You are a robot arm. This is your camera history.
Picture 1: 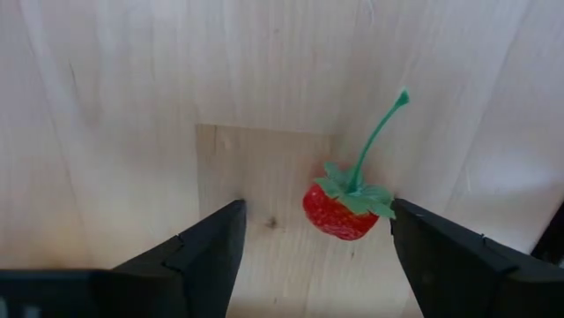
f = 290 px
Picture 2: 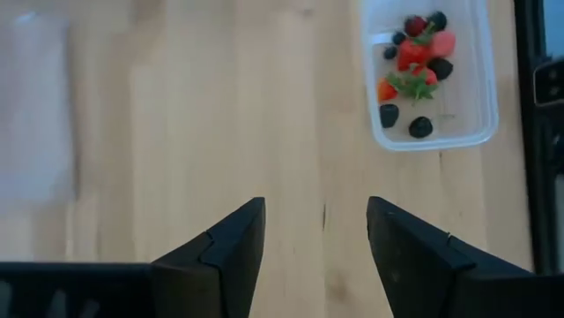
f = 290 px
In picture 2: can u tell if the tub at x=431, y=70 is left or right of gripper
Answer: right
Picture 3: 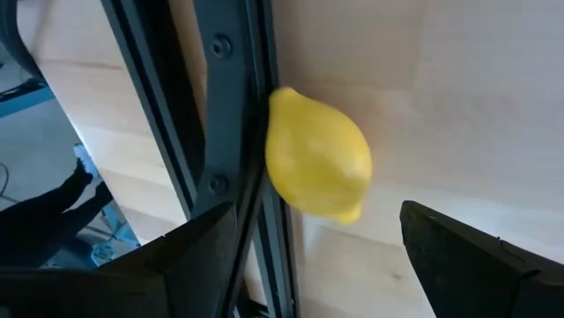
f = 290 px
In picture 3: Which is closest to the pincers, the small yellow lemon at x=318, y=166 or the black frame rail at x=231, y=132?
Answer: the small yellow lemon
